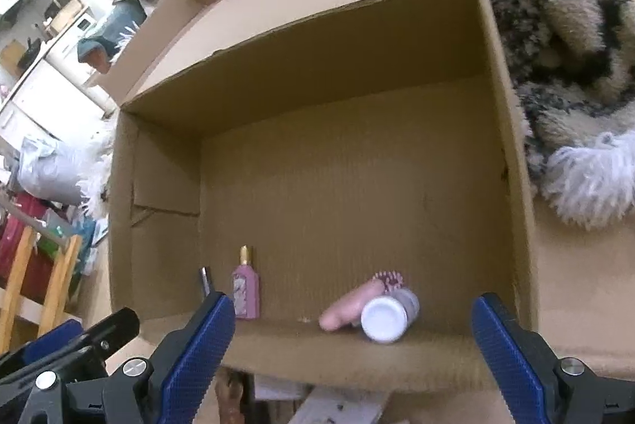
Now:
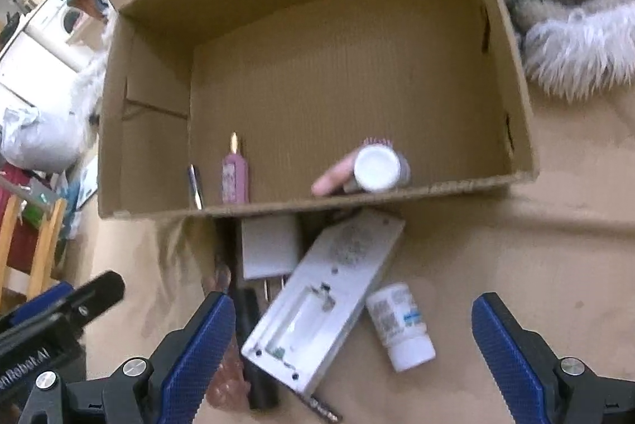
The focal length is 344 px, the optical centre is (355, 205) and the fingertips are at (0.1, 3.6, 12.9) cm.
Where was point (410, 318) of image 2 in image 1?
out of view
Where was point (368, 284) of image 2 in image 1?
[371, 420]
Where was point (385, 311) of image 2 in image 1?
out of view
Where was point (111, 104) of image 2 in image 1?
[118, 209]
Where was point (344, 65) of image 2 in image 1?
[355, 185]
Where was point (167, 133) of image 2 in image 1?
[177, 236]
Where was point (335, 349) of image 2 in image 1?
out of view
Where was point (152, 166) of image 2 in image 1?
[163, 271]
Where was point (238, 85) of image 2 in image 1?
[248, 191]
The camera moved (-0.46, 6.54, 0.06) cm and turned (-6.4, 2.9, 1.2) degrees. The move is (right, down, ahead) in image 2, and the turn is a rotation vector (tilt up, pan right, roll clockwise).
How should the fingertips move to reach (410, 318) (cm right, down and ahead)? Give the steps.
In image 1: out of view, so can't triangulate
Estimated depth ≈ 17.8 cm
Right of the camera ≈ 2.9 cm
Down from the camera ≈ 6.1 cm
From the fingertips = (right, down, depth) - fingertips = (2.9, 6.1, 17.8) - (0.1, 3.6, 12.9) = (2.8, 2.5, 4.9) cm
Between the fingers? no
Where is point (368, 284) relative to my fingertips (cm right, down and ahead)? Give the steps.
In image 1: (371, 420)
Lens distortion: too large to triangulate
Estimated depth ≈ 19.1 cm
Right of the camera = (x - centre x) · depth / focal length = (368 - 355) · 19.1 / 344 = 0.7 cm
Down from the camera = (y - centre y) · depth / focal length = (284 - 205) · 19.1 / 344 = 4.4 cm
From the fingertips = (right, down, depth) - fingertips = (0.7, 4.4, 19.1) - (0.1, 3.6, 12.9) = (0.6, 0.8, 6.2) cm
Between the fingers? no
